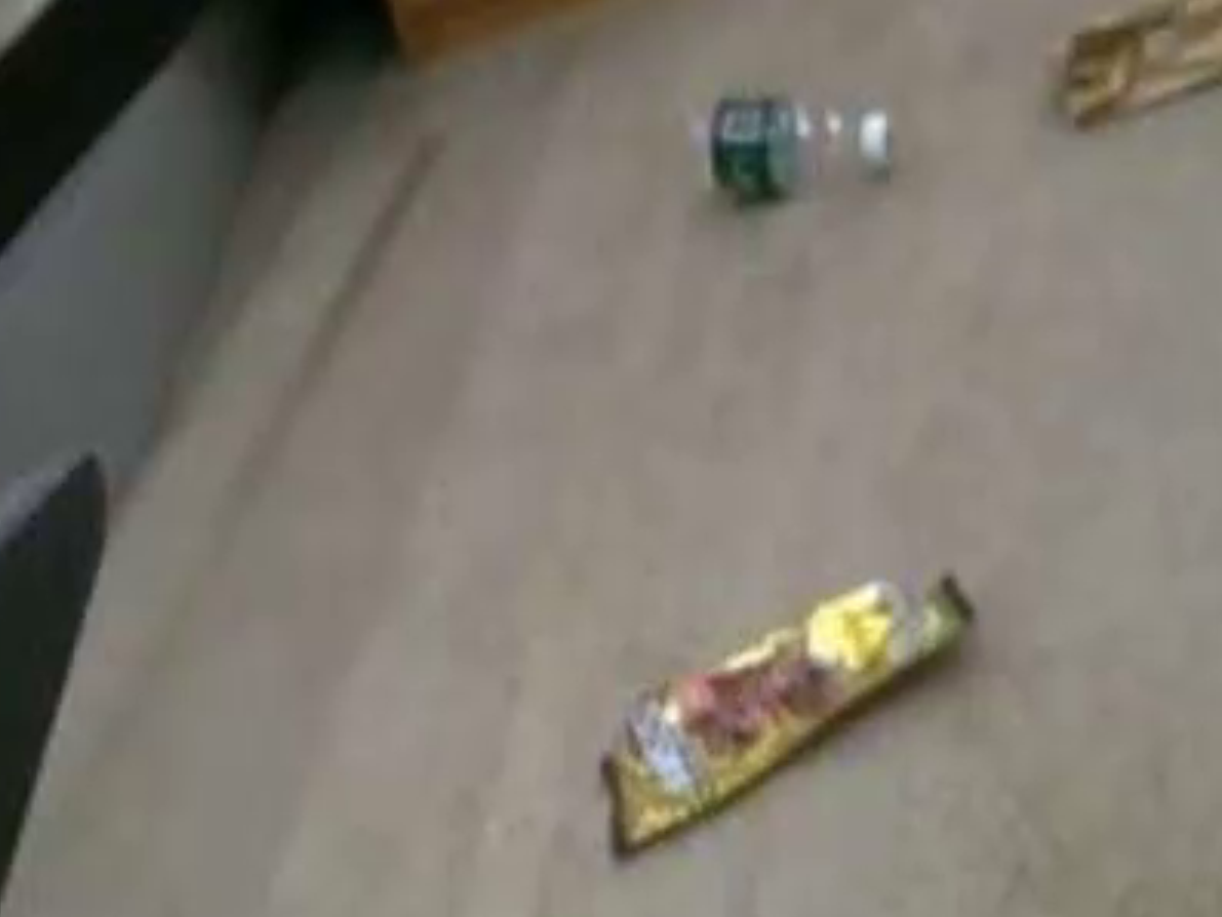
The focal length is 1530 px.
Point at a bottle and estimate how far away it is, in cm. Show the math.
Location: (771, 149)
Opposite edges: (700, 150), (891, 150)
Span in pixels = 891 - 700 = 191 px
Real span ≈ 15.5 cm
Distance from the camera = focal length × real span / span in pixels = 1530 × 15.5 / 191 = 124.2 cm
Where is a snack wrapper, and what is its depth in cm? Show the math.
Location: (709, 733)
Opposite edges: (610, 789), (965, 598)
Span in pixels = √((965 - 610)² + (789 - 598)²) = 403 px
Real span ≈ 20.4 cm
Distance from the camera = focal length × real span / span in pixels = 1530 × 20.4 / 403 = 77.4 cm
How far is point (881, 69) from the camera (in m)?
1.371
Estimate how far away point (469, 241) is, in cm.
144.6
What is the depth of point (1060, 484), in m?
0.875
